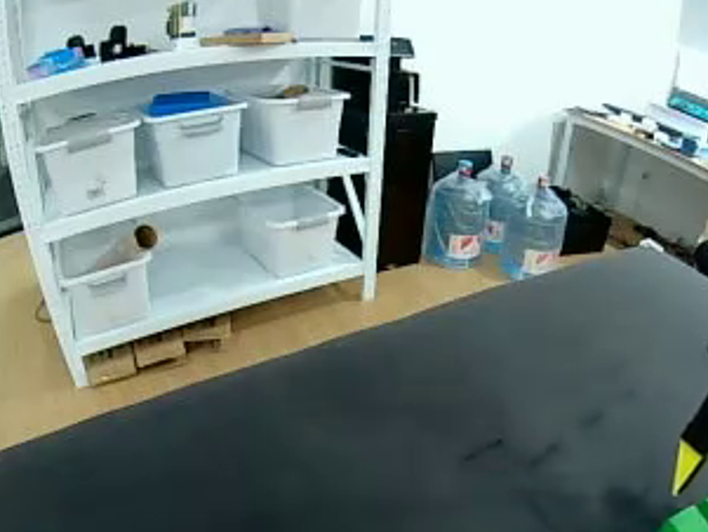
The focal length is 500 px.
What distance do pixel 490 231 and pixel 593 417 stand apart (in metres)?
1.85

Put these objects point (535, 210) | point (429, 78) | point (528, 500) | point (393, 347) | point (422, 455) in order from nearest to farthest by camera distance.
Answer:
point (528, 500), point (422, 455), point (393, 347), point (535, 210), point (429, 78)

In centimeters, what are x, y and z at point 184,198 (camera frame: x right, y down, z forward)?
(-47.8, -20.7, 136.0)

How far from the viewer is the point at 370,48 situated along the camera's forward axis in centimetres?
149.0

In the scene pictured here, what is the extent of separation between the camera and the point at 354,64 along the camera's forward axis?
1766 millimetres

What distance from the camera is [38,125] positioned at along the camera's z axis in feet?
4.67

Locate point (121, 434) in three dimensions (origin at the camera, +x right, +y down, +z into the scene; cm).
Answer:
(-19.1, 12.9, 35.4)

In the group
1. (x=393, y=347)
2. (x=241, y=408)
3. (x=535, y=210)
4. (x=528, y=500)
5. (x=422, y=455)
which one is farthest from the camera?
(x=535, y=210)

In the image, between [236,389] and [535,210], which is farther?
[535,210]

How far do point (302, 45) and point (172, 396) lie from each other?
1.25 meters

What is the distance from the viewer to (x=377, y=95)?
159.1cm

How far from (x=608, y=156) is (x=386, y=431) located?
10.454 ft

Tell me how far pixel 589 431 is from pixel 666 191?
302.4 centimetres

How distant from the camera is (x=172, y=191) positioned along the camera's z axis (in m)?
1.33

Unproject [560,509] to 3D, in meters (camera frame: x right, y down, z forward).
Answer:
(0.157, 0.173, 0.312)

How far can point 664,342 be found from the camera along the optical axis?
0.53 metres

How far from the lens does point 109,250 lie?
1.42m

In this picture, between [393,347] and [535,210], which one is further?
[535,210]

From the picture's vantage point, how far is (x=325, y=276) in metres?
1.79

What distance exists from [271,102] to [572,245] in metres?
1.51

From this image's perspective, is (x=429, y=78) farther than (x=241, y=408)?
Yes

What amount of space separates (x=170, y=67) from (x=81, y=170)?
0.37 m

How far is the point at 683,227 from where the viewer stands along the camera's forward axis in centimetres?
265.7
